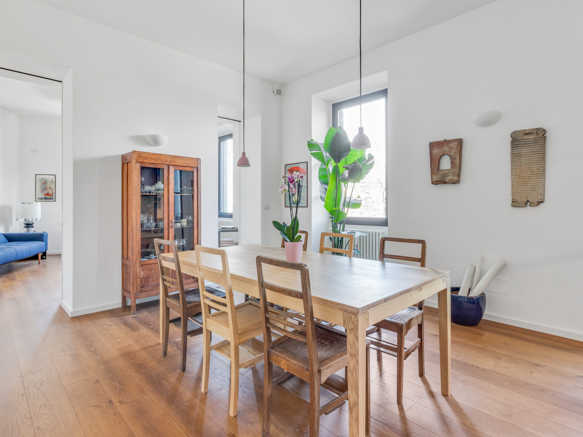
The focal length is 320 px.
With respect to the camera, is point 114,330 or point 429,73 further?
point 429,73

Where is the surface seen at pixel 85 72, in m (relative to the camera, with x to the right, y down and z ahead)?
(-2.18, -1.55, 3.37)

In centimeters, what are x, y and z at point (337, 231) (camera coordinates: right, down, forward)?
(62, 17, 439)

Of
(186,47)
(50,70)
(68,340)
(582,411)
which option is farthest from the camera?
(186,47)

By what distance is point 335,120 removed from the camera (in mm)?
5107

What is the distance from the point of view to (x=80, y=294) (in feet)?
11.2

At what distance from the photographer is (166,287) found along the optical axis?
250cm

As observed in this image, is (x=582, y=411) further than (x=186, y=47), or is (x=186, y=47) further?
(x=186, y=47)

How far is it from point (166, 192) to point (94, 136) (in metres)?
0.95

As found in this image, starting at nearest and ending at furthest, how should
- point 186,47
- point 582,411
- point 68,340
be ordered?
point 582,411 < point 68,340 < point 186,47

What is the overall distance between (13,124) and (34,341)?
633 centimetres

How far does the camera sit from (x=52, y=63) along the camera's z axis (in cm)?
319

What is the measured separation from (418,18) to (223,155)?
187 inches

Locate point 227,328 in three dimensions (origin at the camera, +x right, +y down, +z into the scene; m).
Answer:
(-0.37, 0.64, 1.88)

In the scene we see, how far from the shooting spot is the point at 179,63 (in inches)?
162

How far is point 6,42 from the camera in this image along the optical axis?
2.92 m

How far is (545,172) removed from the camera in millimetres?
2855

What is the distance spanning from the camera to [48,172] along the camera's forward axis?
7.31m

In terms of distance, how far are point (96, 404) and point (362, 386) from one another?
5.16ft

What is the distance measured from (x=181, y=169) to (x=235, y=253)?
164cm

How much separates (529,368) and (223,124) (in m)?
4.99

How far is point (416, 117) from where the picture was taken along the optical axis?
3.70 meters

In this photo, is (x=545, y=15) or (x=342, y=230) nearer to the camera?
(x=545, y=15)
